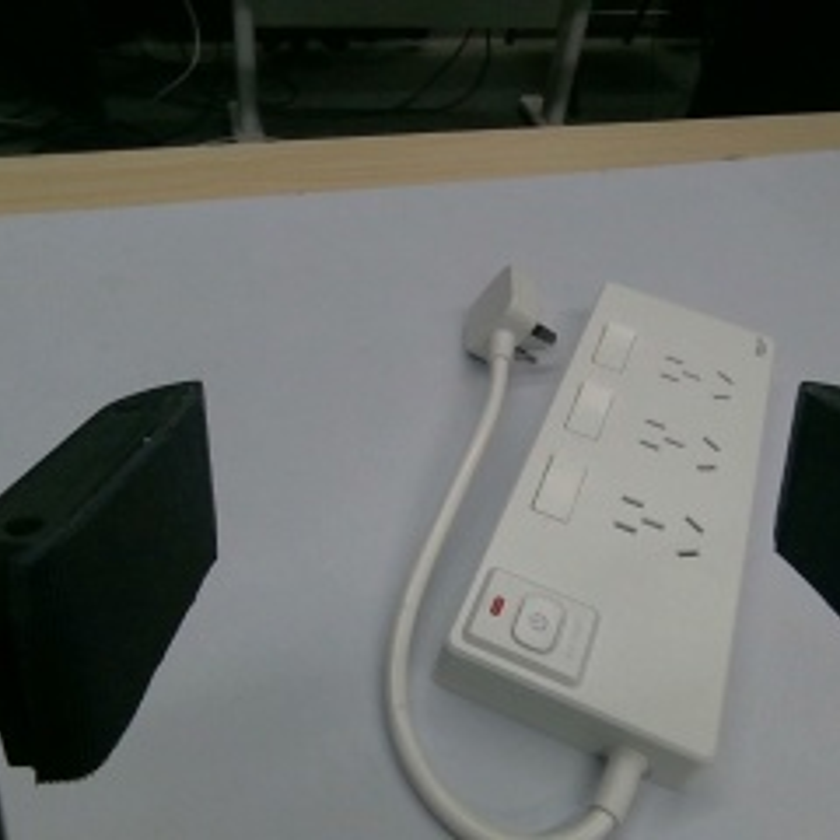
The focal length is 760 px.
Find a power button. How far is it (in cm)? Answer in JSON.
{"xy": [530, 621], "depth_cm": 23.9}
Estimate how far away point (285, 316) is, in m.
0.360
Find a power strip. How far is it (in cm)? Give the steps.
Pixel: (617, 509)
Edge pixels: (515, 483), (743, 564)
Size in the image = sqrt((743 - 515)**2 + (564 - 483)**2) = 242 px
True size ~ 8.5 cm
Depth = focal length * true size / size in the image = 760 * 8.5 / 242 = 26.7 cm
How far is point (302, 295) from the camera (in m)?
0.371
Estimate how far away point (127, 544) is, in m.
0.079
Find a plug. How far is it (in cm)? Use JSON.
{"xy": [512, 323], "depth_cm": 33.5}
